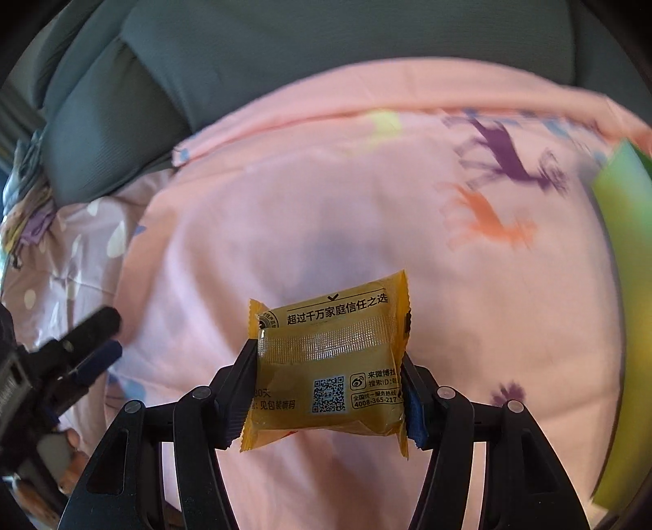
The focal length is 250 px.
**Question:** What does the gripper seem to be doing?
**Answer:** It seems to be holding a small yellow packet between its jaws.

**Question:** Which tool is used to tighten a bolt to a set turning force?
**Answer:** A torque wrench

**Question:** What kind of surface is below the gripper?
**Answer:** Pale pink fabric with animal prints

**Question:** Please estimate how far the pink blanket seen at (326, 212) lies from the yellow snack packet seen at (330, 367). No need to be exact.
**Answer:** 13 centimetres

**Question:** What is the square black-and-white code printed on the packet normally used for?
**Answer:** Scanning with a phone to open a link

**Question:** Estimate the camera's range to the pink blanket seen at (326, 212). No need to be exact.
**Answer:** 19 centimetres

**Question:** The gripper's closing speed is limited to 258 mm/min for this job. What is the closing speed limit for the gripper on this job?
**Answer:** The closing speed limit is 258 mm/min.

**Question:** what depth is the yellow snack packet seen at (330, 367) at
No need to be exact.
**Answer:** 9 centimetres

